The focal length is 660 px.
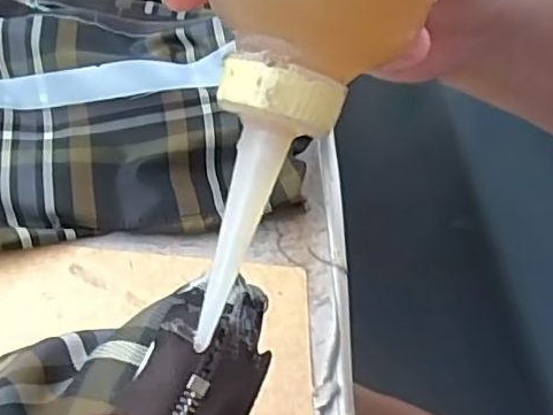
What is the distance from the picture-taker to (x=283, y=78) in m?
0.156

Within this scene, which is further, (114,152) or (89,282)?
(114,152)

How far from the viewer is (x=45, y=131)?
44.7 centimetres

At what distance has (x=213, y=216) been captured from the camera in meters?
0.428

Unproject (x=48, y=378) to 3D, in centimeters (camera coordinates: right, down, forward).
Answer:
(-6.7, 5.1, 19.0)

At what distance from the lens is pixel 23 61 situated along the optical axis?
445 mm

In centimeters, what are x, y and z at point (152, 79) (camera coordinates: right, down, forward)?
(-8.4, -8.6, 44.0)

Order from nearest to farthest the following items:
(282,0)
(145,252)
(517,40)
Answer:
(282,0) → (517,40) → (145,252)

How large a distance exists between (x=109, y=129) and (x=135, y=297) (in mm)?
131

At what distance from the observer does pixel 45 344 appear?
202mm

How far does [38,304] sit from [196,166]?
0.452 feet

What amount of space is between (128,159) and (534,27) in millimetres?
263

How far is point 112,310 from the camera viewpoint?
373 millimetres

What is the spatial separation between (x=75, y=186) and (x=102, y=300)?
0.277 feet

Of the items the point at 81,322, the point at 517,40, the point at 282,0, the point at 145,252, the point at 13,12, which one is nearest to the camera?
the point at 282,0

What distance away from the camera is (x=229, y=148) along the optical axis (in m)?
0.449

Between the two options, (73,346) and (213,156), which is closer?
(73,346)

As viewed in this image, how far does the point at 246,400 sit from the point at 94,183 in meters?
0.278

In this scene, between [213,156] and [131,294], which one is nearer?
[131,294]

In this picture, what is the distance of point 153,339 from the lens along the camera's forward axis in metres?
0.178

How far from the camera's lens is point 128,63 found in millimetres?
436

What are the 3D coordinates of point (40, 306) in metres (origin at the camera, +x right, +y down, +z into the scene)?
(-0.136, 0.057, 0.370)
